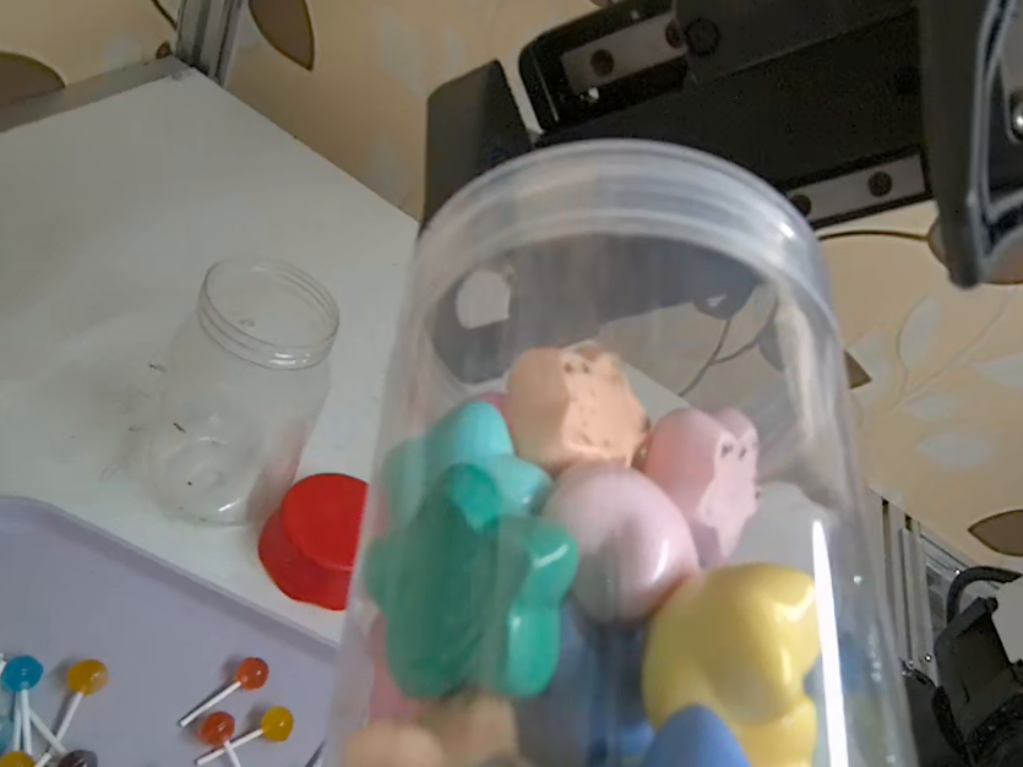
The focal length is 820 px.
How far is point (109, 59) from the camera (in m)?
0.67
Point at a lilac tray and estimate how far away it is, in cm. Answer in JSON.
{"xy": [5, 578], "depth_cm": 37.4}
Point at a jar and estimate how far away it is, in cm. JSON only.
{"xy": [241, 395], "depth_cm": 39.1}
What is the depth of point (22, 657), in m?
0.35
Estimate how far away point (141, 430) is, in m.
0.46
